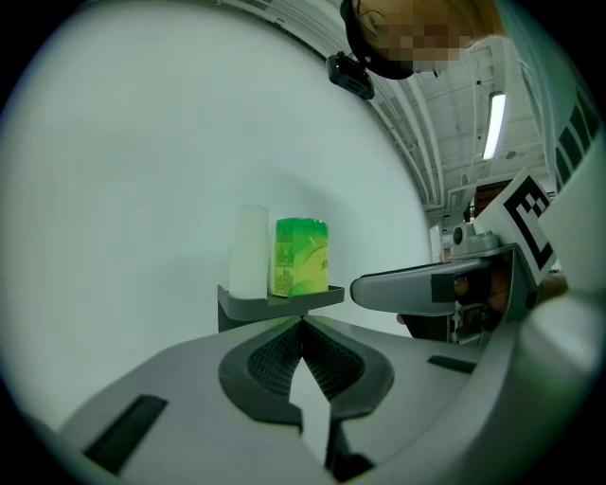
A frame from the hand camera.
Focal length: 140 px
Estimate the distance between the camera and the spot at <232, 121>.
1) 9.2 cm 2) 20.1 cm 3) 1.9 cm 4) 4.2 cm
2) 20.1 cm
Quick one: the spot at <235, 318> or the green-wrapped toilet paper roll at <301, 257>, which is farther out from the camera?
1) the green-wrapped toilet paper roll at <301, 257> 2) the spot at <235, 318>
1) the green-wrapped toilet paper roll at <301, 257>
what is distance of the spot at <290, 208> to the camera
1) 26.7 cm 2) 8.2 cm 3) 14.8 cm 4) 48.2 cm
1) 26.7 cm
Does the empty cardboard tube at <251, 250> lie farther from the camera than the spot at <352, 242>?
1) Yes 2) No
2) No
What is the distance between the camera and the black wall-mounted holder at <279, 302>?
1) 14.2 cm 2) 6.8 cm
1) 14.2 cm
